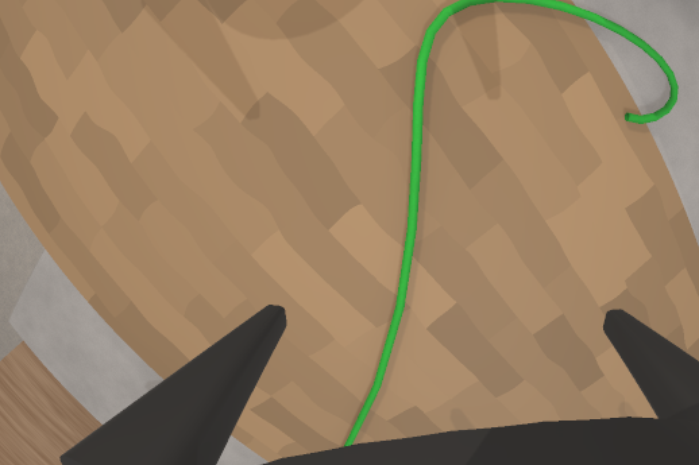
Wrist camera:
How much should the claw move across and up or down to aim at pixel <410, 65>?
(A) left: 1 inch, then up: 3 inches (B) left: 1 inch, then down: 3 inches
(A)
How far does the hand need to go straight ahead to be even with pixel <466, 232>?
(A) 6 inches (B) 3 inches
(B)
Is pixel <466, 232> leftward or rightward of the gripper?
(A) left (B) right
(B)
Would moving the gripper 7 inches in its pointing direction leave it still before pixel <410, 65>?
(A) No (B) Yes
(A)
